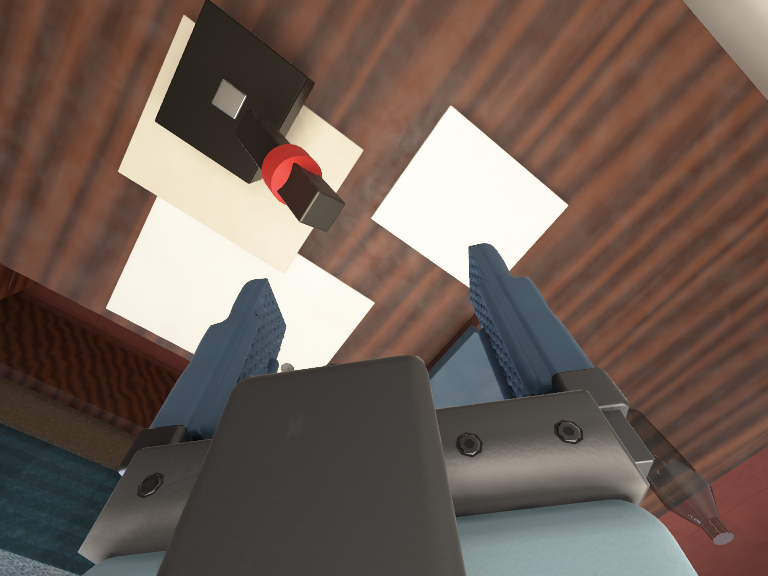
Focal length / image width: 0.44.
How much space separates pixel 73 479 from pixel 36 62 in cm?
116.9

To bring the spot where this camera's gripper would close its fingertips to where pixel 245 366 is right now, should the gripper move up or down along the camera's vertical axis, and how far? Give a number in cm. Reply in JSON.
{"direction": "down", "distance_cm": 2.7}

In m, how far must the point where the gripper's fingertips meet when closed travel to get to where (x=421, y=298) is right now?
0.42

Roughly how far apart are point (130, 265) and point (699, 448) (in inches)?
43.05

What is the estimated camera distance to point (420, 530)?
0.04 metres

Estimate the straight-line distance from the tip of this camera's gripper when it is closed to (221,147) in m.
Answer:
0.36

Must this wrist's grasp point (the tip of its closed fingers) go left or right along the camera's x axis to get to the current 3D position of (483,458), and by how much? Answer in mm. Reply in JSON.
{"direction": "right", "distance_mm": 23}

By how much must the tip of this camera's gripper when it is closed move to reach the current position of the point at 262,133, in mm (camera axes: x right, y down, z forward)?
(-100, -134, 151)

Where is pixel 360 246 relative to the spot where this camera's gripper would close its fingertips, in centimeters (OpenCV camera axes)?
(-3.0, -6.3, 38.3)

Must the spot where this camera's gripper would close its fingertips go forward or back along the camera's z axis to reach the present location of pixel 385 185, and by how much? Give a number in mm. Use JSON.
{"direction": "forward", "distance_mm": 348}

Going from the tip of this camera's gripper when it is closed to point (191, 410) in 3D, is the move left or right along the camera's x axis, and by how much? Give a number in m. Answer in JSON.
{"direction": "left", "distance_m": 0.046}

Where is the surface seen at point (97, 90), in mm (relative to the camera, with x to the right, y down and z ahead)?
(-367, -253, 456)

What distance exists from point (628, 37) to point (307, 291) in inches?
21.37

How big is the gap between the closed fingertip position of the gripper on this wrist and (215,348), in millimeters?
68

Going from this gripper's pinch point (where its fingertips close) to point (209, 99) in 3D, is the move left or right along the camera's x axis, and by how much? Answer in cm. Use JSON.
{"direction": "left", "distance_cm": 18.8}

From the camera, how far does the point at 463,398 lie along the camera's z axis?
583 mm

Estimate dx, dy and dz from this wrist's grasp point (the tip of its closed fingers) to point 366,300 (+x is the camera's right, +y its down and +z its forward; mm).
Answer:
(-23, 20, 415)

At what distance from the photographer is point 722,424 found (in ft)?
2.26

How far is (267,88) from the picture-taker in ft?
1.28

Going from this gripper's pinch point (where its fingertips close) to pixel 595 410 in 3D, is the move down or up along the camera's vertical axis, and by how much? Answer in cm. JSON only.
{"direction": "down", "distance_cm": 2.3}
